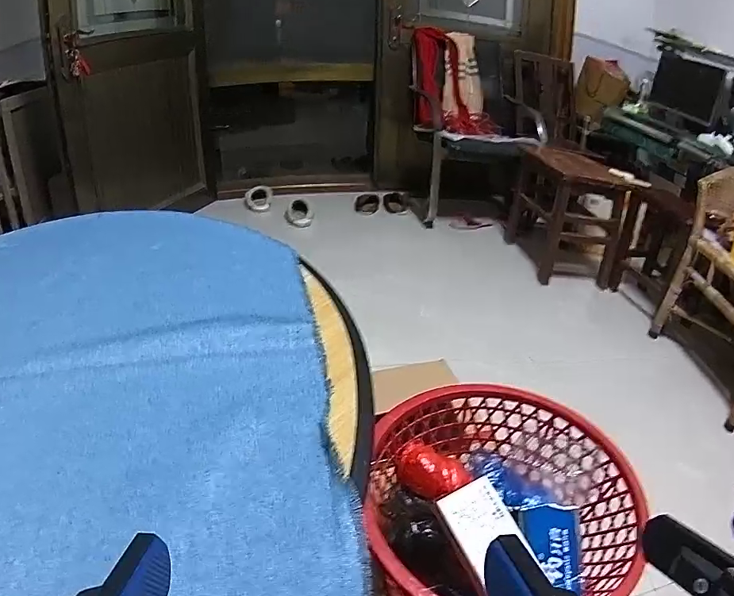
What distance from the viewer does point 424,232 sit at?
2.307 m

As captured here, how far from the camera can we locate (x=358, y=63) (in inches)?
100.97

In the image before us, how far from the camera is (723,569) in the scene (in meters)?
0.111

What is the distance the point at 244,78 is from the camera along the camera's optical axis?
8.089ft

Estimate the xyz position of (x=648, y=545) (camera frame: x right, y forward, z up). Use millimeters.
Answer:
(110, 145, -85)

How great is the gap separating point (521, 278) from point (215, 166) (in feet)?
5.786

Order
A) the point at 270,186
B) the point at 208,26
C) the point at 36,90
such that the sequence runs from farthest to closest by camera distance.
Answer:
the point at 270,186, the point at 208,26, the point at 36,90

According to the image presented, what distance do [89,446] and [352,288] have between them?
1.524m

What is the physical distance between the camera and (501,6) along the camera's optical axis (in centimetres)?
241.3

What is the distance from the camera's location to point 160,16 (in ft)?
6.176

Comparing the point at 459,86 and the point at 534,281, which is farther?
the point at 459,86

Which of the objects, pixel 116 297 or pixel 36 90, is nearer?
pixel 116 297

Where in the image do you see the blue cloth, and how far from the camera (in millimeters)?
[48,423], 306 millimeters

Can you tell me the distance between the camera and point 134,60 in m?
1.790

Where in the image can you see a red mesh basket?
(587,439)

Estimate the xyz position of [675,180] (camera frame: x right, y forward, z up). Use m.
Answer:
(1.538, 2.064, 0.677)

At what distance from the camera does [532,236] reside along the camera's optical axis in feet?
7.836

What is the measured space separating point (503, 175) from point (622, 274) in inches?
38.42

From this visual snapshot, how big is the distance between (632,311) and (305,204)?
5.232 ft
